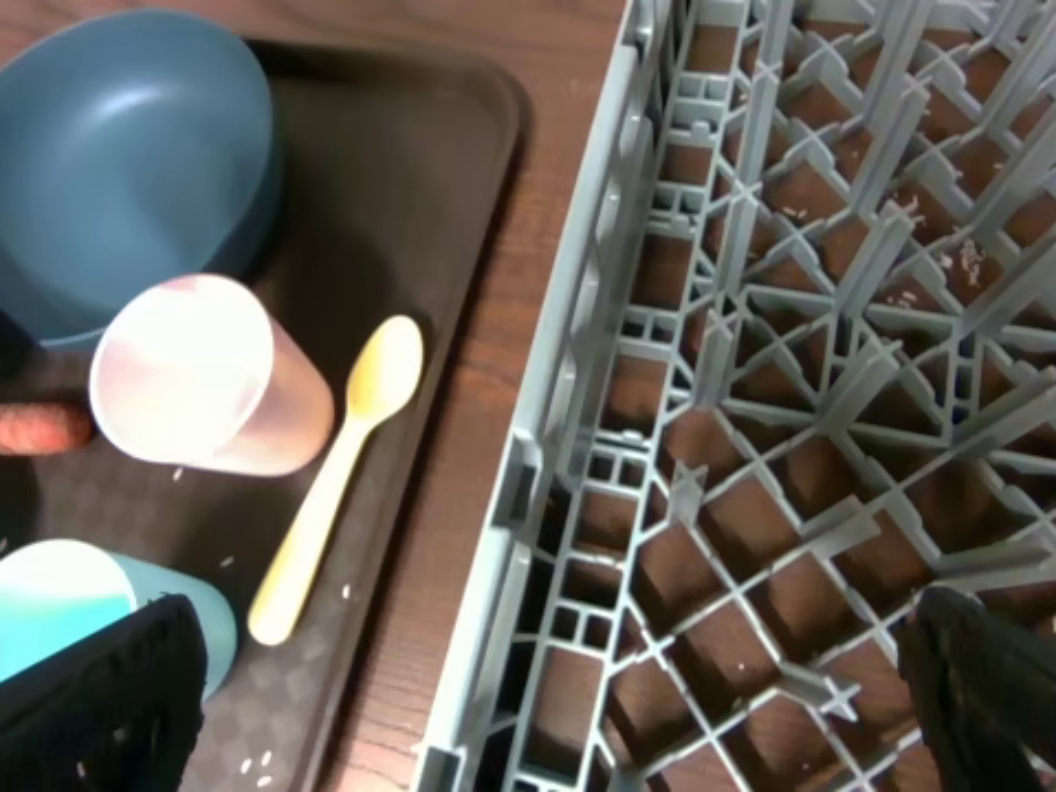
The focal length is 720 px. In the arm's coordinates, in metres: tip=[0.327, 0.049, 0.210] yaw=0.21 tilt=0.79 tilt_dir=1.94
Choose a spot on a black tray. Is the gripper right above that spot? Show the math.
Black tray: pixel (399, 119)
Where the gripper would land: (623, 655)
Offset right in the picture ≈ -0.116 m
Offset up in the picture ≈ 0.282 m
Picture right, in the arm's axes = (cos(yaw), sin(yaw)) = (cos(0.21), sin(0.21)) = (0.978, 0.208)
Picture up, in the arm's axes = (-sin(yaw), cos(yaw)) = (-0.208, 0.978)
Move = offset right × picture right + offset up × picture up = -0.116 × (0.978, 0.208) + 0.282 × (-0.208, 0.978) = (-0.172, 0.252) m
New position = tip + move = (0.327, 0.049) + (-0.172, 0.252) = (0.155, 0.301) m
Distance to move = √((-0.172)² + 0.252²) = 0.305 m
Lined up (within 0.02 m)? 0.305 ≥ 0.02, so no
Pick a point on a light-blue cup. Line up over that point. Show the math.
Light-blue cup: pixel (67, 586)
Where the gripper would land: (623, 655)
Offset right in the picture ≈ -0.205 m
Offset up in the picture ≈ 0.022 m
Picture right, in the arm's axes = (cos(yaw), sin(yaw)) = (cos(0.21), sin(0.21)) = (0.978, 0.208)
Picture up, in the arm's axes = (-sin(yaw), cos(yaw)) = (-0.208, 0.978)
Move = offset right × picture right + offset up × picture up = -0.205 × (0.978, 0.208) + 0.022 × (-0.208, 0.978) = (-0.205, -0.021) m
New position = tip + move = (0.327, 0.049) + (-0.205, -0.021) = (0.122, 0.028) m
Distance to move = √((-0.205)² + (-0.021)²) = 0.206 m
Lined up before moving (within 0.02 m)? 0.206 ≥ 0.02, so no
